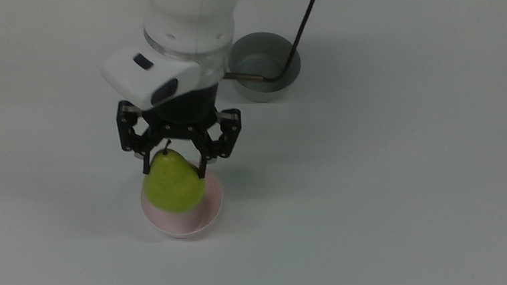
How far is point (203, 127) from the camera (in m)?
0.668
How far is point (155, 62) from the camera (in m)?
0.550
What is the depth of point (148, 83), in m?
0.542
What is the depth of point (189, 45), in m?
0.536
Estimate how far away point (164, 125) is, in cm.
65.5
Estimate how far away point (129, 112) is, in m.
0.659
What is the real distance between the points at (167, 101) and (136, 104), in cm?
6.5
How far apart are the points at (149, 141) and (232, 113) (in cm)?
9.9
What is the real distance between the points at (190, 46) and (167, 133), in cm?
14.9
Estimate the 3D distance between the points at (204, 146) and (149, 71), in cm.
15.8
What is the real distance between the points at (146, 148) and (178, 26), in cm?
20.4
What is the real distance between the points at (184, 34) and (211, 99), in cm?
10.6
